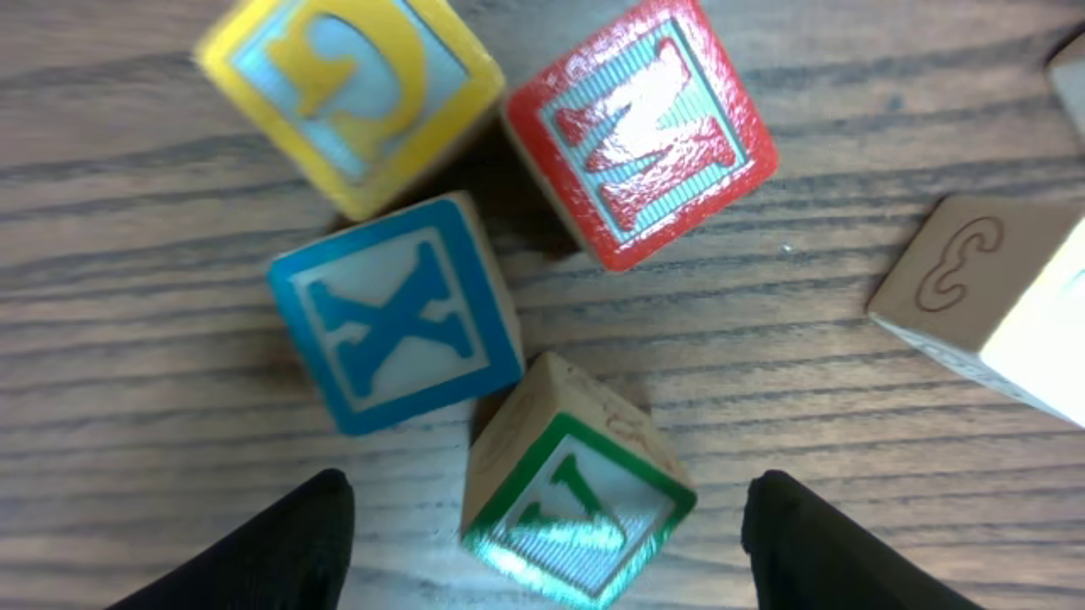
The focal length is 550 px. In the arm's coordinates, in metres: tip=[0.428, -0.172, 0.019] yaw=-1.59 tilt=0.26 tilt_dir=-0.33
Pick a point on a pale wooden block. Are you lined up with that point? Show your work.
Pale wooden block: pixel (578, 497)
Spot straight below the gripper: (539, 501)
Error right in the image: about 0.006 m
Error up in the image: about 0.003 m
Image right, in the arm's axes = (cos(yaw), sin(yaw)) = (cos(-1.59), sin(-1.59)) = (-0.019, -1.000)
Image up, in the arm's axes = (-sin(yaw), cos(yaw)) = (1.000, -0.019)
Move = error right * image right + error up * image up = 0.006 * (-0.019, -1.000) + 0.003 * (1.000, -0.019) = (0.003, -0.006) m
Goal = tip + move = (0.428, -0.172) + (0.003, -0.006) = (0.431, -0.178) m
Length of the move = sqrt(0.003^2 + (-0.006)^2) = 0.007 m
Lined up (within 0.02 m)? 0.007 < 0.02, so yes
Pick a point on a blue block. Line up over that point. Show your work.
Blue block: pixel (390, 290)
Spot straight below the gripper: (539, 501)
Error right in the image: about -0.022 m
Error up in the image: about 0.038 m
Image right, in the arm's axes = (cos(yaw), sin(yaw)) = (cos(-1.59), sin(-1.59)) = (-0.019, -1.000)
Image up, in the arm's axes = (-sin(yaw), cos(yaw)) = (1.000, -0.019)
Move = error right * image right + error up * image up = -0.022 * (-0.019, -1.000) + 0.038 * (1.000, -0.019) = (0.038, 0.021) m
Goal = tip + move = (0.428, -0.172) + (0.038, 0.021) = (0.466, -0.151) m
Length of the move = sqrt(0.038^2 + 0.021^2) = 0.043 m
Lined up before moving (within 0.02 m)? 0.043 >= 0.02, so no
